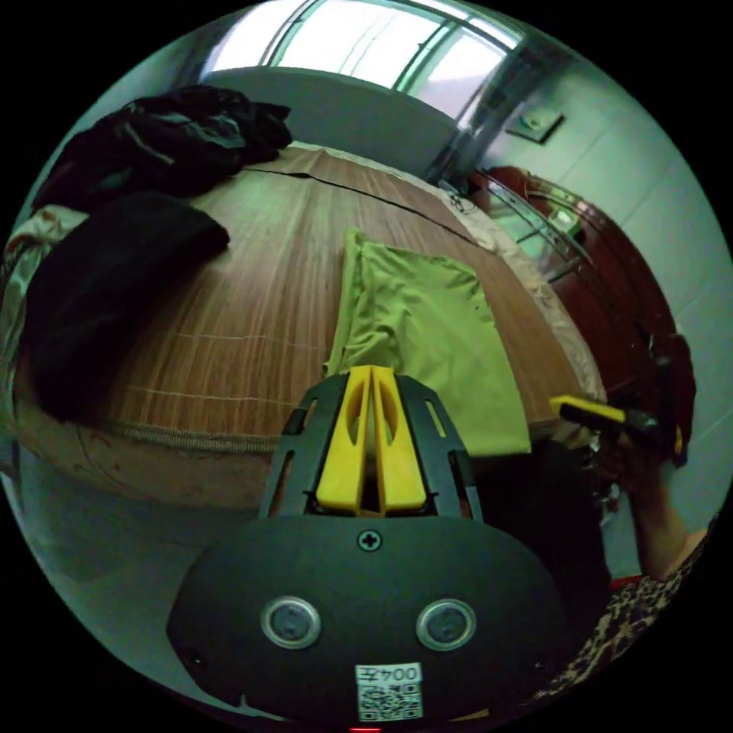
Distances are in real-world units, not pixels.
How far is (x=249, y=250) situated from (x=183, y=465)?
0.355 m

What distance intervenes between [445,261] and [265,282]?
0.467m

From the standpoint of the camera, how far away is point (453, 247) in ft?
2.289

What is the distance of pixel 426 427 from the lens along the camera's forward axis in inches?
3.38

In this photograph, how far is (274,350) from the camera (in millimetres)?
251

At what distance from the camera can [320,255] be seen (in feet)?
1.238

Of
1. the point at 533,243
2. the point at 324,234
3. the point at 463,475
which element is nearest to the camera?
the point at 463,475

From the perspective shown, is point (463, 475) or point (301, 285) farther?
point (301, 285)

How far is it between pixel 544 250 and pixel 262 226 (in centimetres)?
152.1

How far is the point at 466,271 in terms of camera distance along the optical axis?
543mm

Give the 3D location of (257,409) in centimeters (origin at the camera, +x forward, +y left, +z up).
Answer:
(21.0, 11.8, -3.9)

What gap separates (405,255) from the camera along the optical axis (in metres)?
0.457

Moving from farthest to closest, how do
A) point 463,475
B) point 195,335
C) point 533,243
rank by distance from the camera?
1. point 533,243
2. point 195,335
3. point 463,475

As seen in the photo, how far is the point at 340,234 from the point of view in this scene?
0.446m

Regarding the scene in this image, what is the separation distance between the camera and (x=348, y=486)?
64mm

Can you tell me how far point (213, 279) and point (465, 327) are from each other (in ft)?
1.549

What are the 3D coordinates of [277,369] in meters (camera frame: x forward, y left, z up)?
(0.241, 0.107, 0.004)

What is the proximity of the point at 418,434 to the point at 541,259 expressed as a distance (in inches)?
60.54

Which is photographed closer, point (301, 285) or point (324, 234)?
point (301, 285)

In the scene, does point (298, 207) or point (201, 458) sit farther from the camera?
point (298, 207)

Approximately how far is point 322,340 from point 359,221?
0.441 metres

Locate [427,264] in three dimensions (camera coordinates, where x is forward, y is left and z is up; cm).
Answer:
(48.9, -14.9, 27.1)

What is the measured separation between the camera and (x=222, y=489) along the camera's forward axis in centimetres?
18.7
